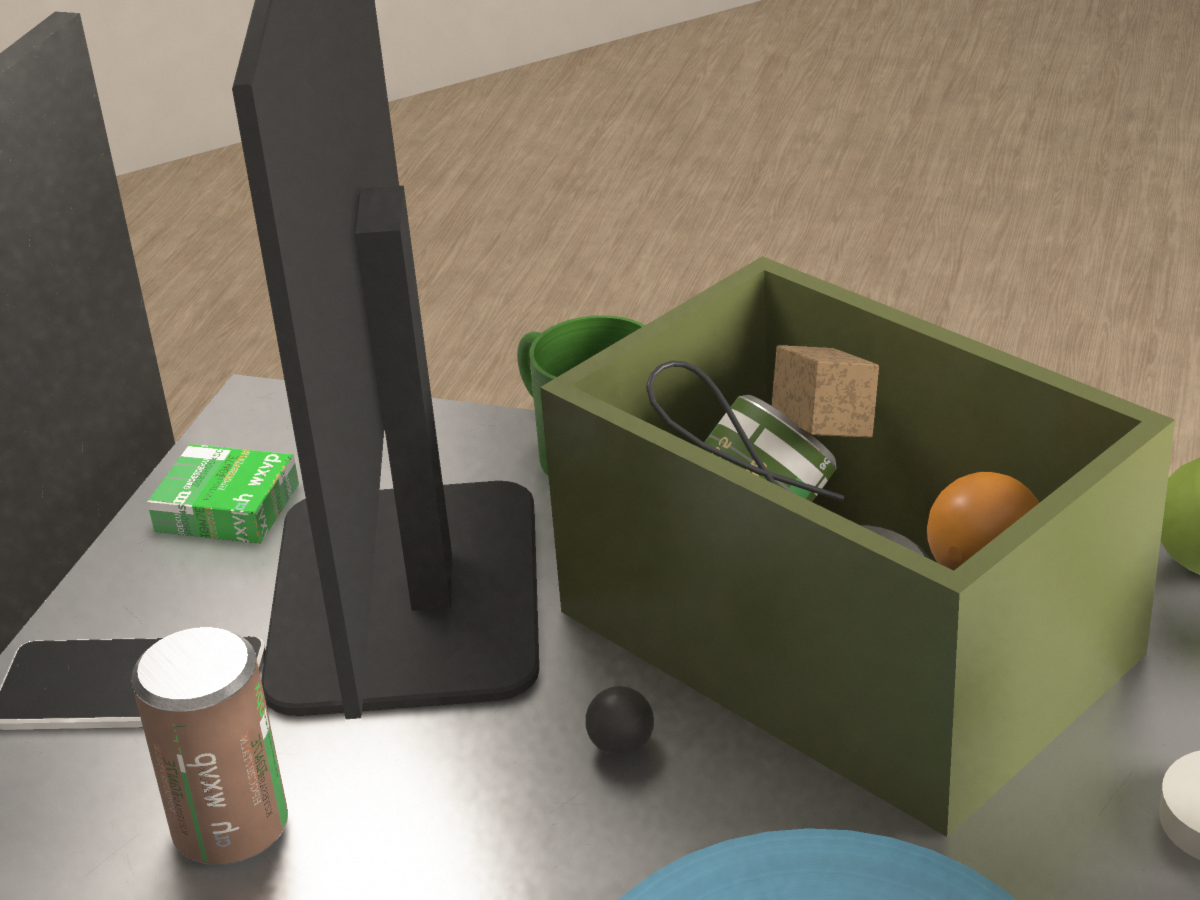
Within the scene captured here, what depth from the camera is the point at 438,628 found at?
1.245m

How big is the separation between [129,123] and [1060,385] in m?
3.087

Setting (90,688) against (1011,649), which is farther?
(90,688)

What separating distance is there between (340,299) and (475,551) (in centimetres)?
31.8

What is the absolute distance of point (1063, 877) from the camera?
1057 millimetres

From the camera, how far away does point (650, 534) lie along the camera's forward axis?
1.157 metres

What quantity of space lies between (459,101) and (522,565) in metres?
2.980

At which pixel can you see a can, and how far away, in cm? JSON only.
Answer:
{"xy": [211, 745], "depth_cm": 104.8}

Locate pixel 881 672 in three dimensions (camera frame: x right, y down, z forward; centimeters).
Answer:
(15.0, 11.9, 106.2)

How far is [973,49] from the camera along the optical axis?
4.207 meters

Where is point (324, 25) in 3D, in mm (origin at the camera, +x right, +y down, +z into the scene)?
(-145, -224, 1051)

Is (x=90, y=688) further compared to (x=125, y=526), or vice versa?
(x=125, y=526)

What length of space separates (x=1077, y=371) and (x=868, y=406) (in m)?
2.091

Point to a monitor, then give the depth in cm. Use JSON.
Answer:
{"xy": [360, 389], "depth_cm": 108.8}

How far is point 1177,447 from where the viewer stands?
9.759 ft

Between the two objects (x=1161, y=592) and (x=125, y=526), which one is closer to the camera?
(x=1161, y=592)

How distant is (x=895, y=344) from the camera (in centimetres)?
121.4

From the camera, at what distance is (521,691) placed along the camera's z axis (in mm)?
1200

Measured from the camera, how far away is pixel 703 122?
399.6cm
